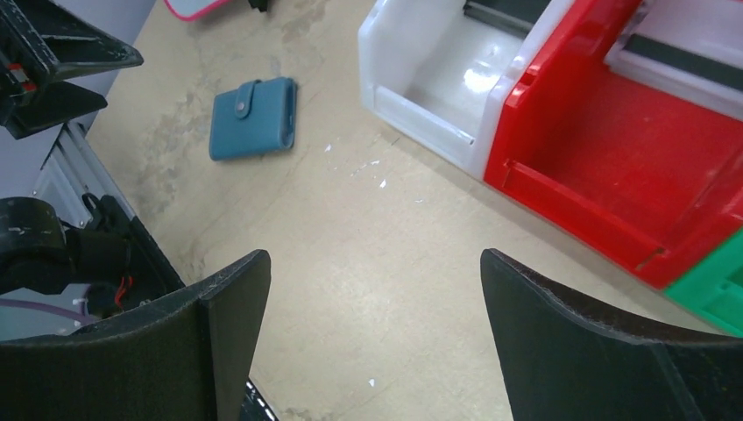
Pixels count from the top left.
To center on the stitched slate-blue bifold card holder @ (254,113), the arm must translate left.
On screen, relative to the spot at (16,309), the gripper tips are higher.
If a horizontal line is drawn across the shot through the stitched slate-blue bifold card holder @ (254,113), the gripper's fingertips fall below it.
